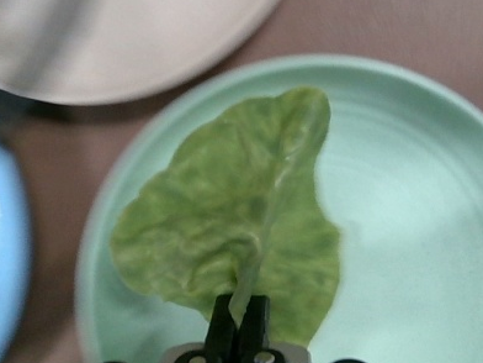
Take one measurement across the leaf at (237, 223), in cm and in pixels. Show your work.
True size ≈ 7.7 cm
Endpoints: (206, 316), (281, 95)
Size in pixels = √((281 − 206)² + (316 − 95)²) = 233 px
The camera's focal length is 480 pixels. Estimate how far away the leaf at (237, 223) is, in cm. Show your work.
Depth = focal length × true size / size in pixels = 480 × 7.7 / 233 = 15.9 cm
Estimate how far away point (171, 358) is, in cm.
12.6
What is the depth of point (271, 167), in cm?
15.3
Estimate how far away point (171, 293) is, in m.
0.157
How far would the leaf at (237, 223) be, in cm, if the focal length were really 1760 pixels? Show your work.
Depth = focal length × true size / size in pixels = 1760 × 7.7 / 233 = 58.2 cm
